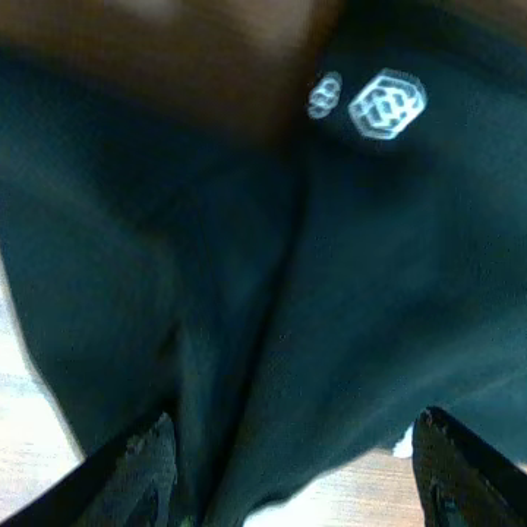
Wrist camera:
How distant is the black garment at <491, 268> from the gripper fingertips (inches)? Approximately 5 in.
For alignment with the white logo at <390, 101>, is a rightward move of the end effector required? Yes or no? Yes.
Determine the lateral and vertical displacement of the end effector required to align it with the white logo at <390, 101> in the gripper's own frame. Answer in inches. 1 in right; 2 in up.
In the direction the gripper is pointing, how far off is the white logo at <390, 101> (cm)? Approximately 10 cm.
